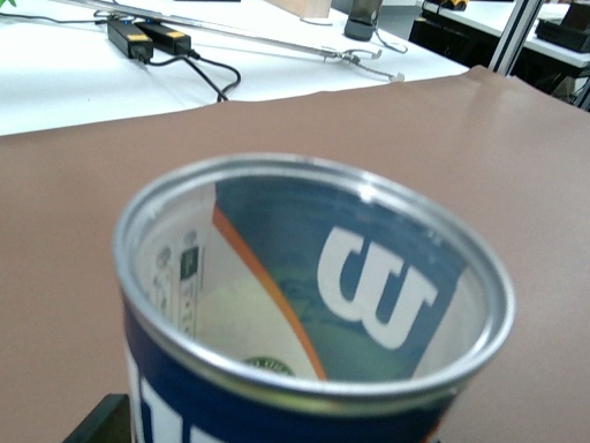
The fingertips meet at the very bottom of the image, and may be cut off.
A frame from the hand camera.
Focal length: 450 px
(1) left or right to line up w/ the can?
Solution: Right
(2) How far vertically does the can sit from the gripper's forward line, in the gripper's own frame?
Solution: 0.043 metres up
